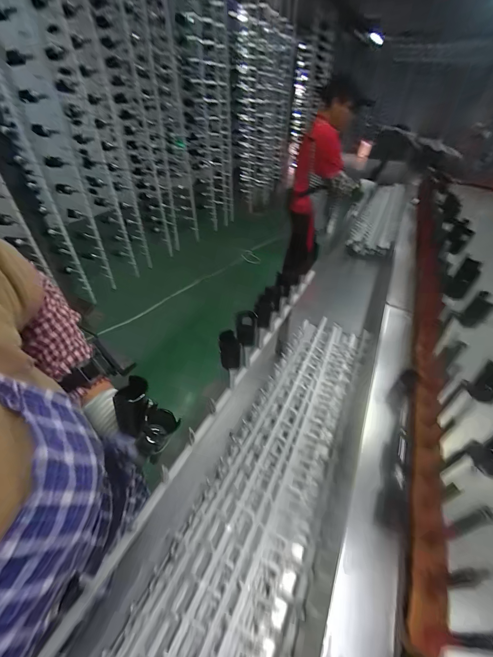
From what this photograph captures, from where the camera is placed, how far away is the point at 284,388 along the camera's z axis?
83.3 centimetres

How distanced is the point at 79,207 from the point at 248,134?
150.0cm

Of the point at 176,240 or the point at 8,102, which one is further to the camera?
the point at 176,240

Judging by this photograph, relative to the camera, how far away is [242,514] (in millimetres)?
586

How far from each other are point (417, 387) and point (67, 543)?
0.647 m

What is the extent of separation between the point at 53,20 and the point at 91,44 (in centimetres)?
14.7

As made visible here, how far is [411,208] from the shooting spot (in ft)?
5.979

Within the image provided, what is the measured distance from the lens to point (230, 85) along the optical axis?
1807 millimetres

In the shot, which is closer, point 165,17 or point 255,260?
point 165,17

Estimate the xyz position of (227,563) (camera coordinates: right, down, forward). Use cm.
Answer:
(-3.6, 43.9, 51.4)

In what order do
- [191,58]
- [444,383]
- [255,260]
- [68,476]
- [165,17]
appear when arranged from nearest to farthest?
1. [68,476]
2. [444,383]
3. [165,17]
4. [191,58]
5. [255,260]

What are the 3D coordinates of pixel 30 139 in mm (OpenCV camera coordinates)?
(-815, -713, 1039)

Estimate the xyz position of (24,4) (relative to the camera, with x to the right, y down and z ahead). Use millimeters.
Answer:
(-688, -1004, 854)

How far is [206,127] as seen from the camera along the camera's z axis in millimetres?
1826

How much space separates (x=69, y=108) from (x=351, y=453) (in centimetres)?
158.3

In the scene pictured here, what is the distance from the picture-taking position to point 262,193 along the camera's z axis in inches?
92.59

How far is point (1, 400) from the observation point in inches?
7.76

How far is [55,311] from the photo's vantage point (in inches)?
15.18

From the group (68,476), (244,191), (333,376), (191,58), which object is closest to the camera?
(68,476)

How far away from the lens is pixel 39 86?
962mm

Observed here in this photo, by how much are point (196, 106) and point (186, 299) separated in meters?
1.224

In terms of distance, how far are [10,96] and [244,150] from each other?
5.292 ft

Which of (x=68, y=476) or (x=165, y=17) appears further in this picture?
(x=165, y=17)
